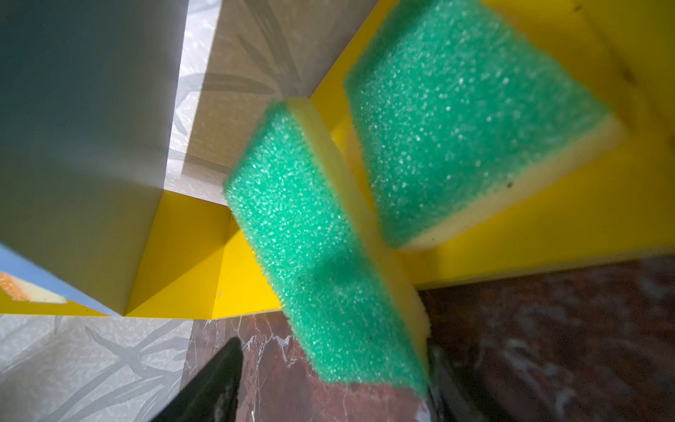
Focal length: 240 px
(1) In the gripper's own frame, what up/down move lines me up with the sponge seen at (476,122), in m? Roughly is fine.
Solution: Up by 0.08 m.
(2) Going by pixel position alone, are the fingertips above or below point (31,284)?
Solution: Below.
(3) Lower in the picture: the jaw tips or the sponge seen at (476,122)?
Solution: The jaw tips.
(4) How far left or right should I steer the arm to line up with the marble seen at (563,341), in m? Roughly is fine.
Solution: Right by 0.07 m.
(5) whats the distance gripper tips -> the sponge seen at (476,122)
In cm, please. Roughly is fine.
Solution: ~9 cm.
